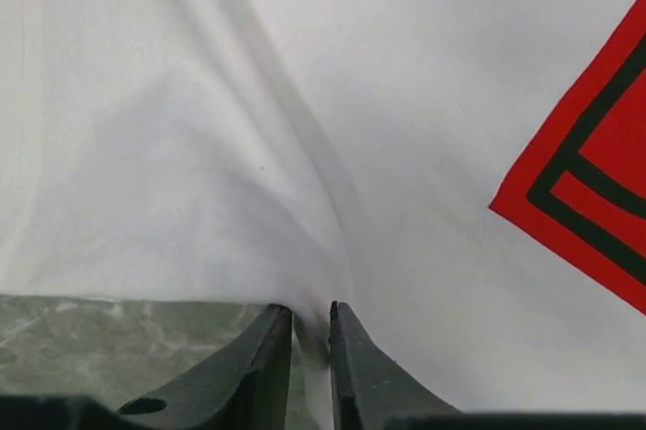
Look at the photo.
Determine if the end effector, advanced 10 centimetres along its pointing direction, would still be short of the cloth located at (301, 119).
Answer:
no
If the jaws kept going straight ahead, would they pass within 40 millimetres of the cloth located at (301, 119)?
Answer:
yes
